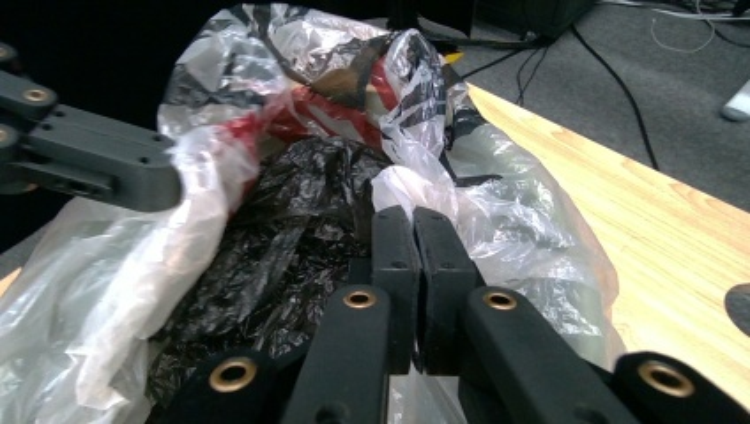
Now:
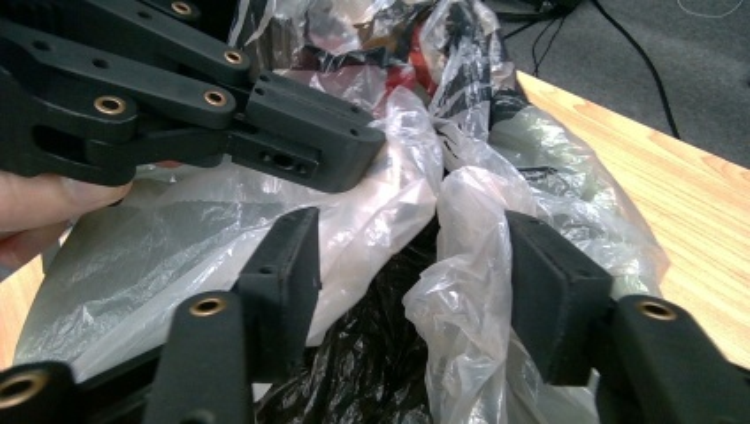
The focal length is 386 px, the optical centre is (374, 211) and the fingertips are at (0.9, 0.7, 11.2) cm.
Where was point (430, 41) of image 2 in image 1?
[394, 71]
